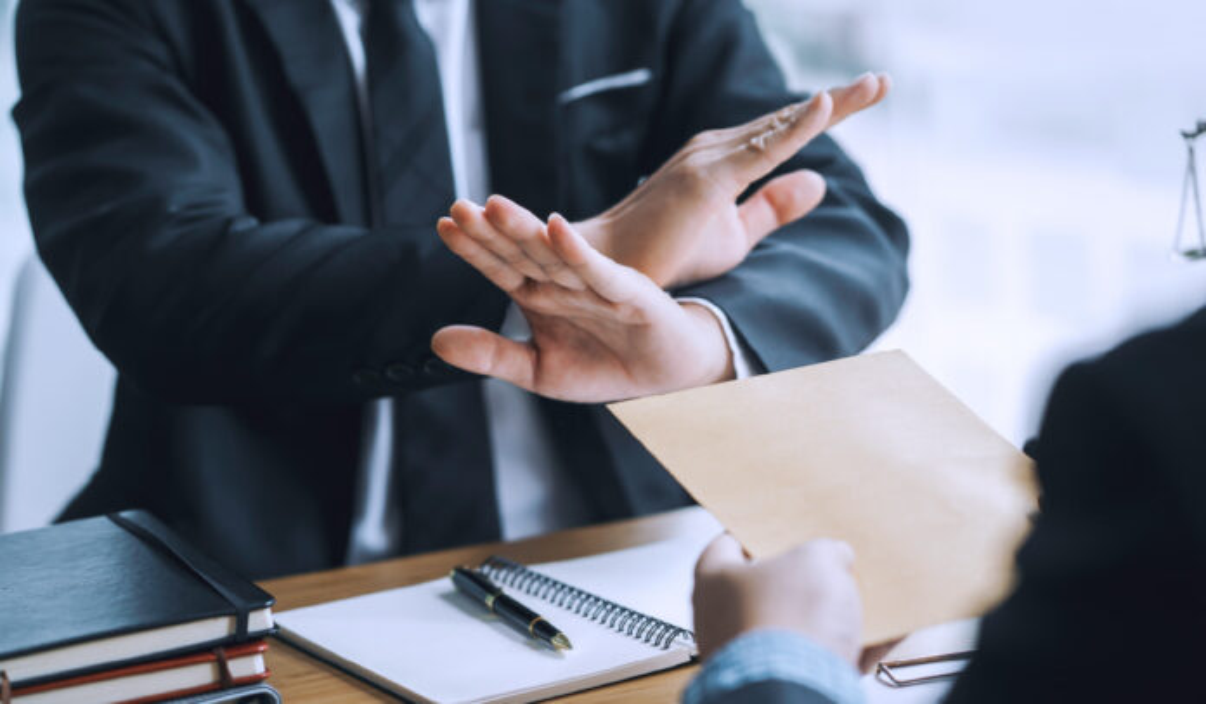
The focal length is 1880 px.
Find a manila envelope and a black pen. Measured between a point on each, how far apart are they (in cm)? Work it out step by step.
Manila envelope: pixel (856, 481), depth ~ 92.9 cm
Black pen: pixel (508, 607), depth ~ 111.2 cm
Offset across the image ~ 20.1 cm
Depth offset = 111.2 - 92.9 = 18.3 cm
Distance = sqrt(offset across the image**2 + depth offset**2) = sqrt(20.1**2 + 18.3**2) = 27.2 cm
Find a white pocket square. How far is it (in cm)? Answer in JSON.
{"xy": [607, 84], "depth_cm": 156.2}
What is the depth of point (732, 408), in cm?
97.2
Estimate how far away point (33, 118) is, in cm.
149.5
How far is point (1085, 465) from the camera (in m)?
0.756
